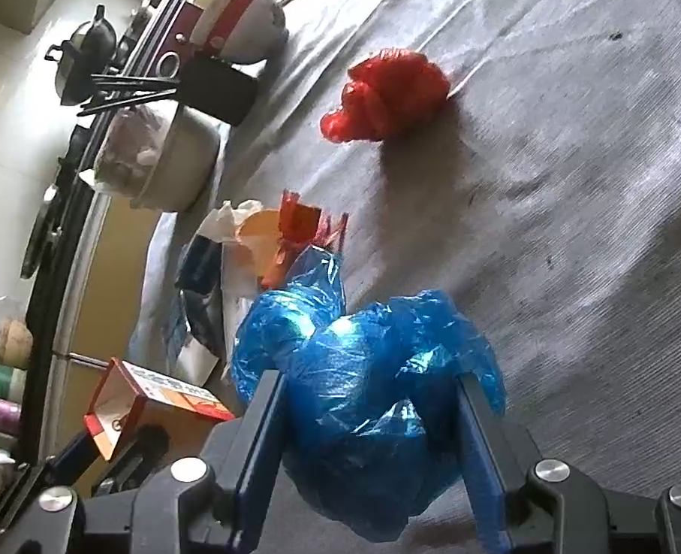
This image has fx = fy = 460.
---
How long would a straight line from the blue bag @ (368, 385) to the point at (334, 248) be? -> around 21.0 cm
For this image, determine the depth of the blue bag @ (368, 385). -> around 11.1 cm
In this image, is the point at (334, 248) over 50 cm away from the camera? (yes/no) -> no
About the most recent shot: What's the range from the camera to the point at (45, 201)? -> around 77.6 cm
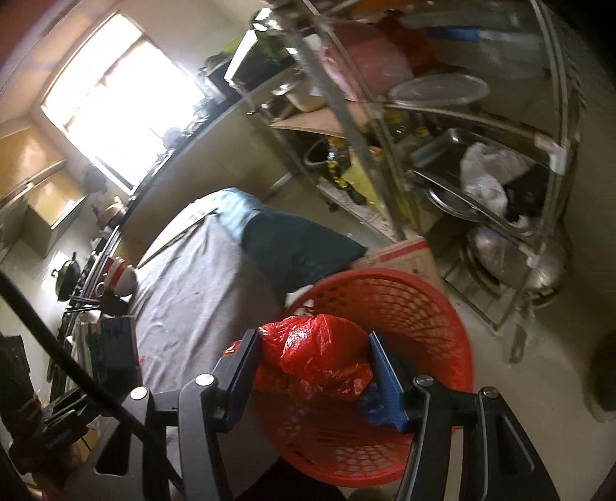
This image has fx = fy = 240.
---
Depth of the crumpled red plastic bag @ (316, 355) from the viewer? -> around 10.3 cm
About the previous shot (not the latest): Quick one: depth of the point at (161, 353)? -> around 55.8 cm
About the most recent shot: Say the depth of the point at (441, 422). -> around 5.2 cm
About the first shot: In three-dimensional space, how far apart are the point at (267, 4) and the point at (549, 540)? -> around 61.8 cm
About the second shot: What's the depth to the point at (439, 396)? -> around 6.3 cm
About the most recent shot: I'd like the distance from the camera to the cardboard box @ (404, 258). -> around 40.7 cm
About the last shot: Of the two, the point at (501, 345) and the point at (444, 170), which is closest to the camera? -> the point at (444, 170)
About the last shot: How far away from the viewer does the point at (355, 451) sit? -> around 21.6 cm
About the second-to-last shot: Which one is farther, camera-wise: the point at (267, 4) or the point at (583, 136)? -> the point at (267, 4)
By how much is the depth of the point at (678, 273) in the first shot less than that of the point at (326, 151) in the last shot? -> 84.2 cm
